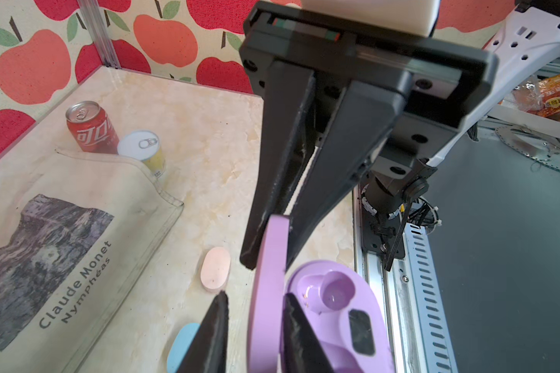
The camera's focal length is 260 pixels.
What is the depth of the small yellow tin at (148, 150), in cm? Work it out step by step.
True size: about 8.6 cm
Endpoints: (125, 136), (165, 160)
Apparent size = sqrt((165 - 125)^2 + (160 - 136)^2) = 47 px
Distance = focal length * true size / apparent size = 260 * 8.6 / 47 = 47.6 cm
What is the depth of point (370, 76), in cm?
10.0
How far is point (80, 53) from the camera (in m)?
0.713
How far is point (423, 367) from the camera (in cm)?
34.5
